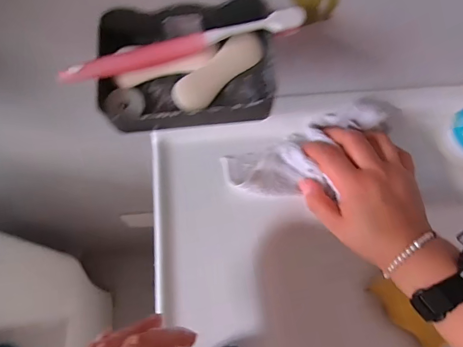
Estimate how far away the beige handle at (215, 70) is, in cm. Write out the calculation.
Edges: (177, 107), (259, 38)
Physical size ≈ 8.2 cm
Apparent size = √((259 − 177)² + (107 − 38)²) = 107 px
Focal length ≈ 360 px
Distance = focal length × physical size / apparent size = 360 × 8.2 / 107 = 27.6 cm
